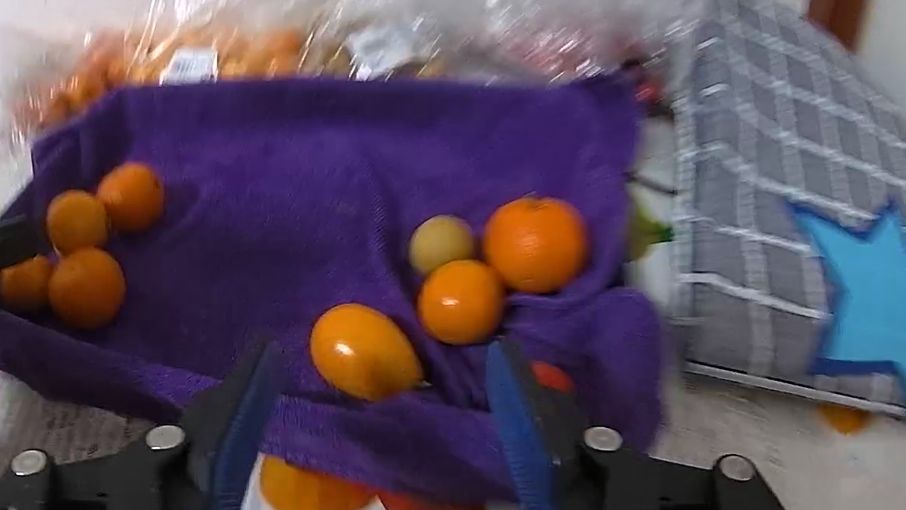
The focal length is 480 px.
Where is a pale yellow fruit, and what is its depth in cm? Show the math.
Position in the image: (441, 243)
Endpoints: (408, 255), (469, 231)
Span in pixels = sqrt((469 - 408)^2 + (255 - 231)^2) = 66 px
Actual span: about 2.8 cm
Distance = focal length * actual span / span in pixels = 480 * 2.8 / 66 = 20.4 cm
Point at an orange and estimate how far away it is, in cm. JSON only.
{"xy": [367, 352], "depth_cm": 16.0}
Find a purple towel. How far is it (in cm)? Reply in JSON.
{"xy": [336, 161], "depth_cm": 27.4}
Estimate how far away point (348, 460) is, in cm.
13.8
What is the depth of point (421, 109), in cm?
27.8
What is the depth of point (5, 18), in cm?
42.2
